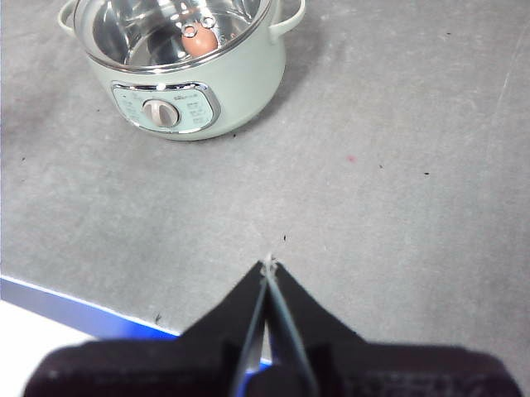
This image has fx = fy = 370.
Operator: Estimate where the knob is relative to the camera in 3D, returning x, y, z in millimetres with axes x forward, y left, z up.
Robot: (407, 120, 93)
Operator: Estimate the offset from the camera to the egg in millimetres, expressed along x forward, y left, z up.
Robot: (484, 90, 199)
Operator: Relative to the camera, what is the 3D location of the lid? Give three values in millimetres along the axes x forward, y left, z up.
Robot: (474, 179, 205)
